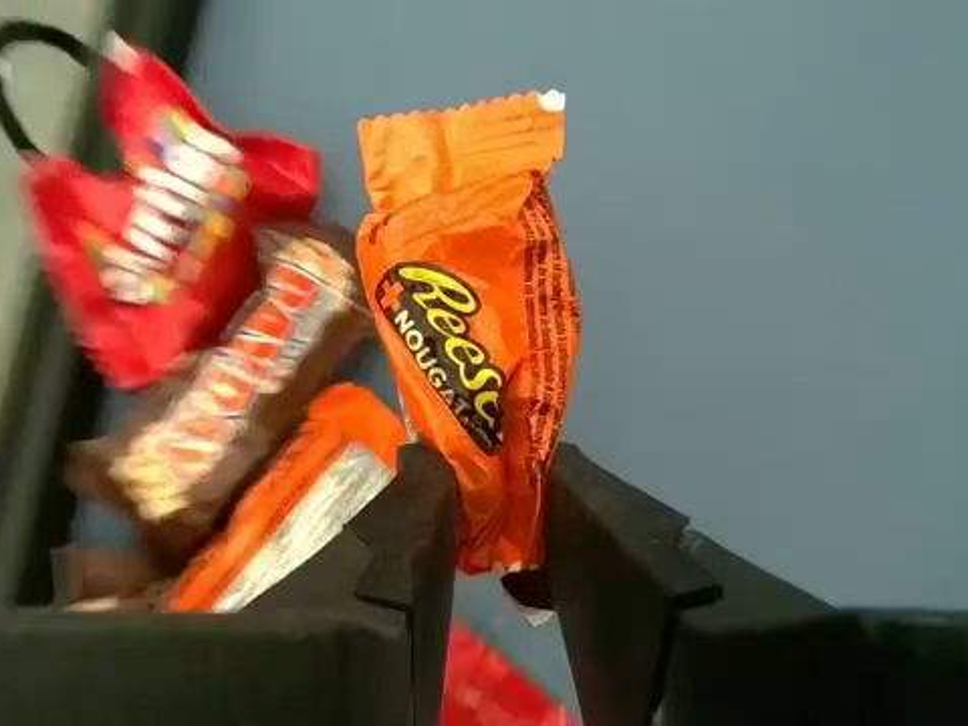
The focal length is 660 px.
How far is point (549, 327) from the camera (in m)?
0.098
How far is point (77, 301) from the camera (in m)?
0.154
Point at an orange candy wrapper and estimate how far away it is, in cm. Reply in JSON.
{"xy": [466, 273], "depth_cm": 9.8}
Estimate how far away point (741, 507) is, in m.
0.142
